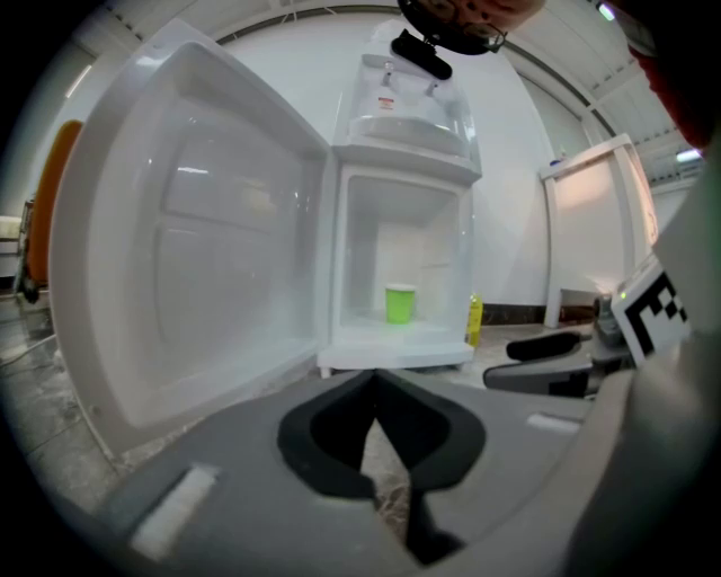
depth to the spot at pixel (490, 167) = 606 mm
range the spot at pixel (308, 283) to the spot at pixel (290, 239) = 69 mm
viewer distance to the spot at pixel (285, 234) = 219 mm
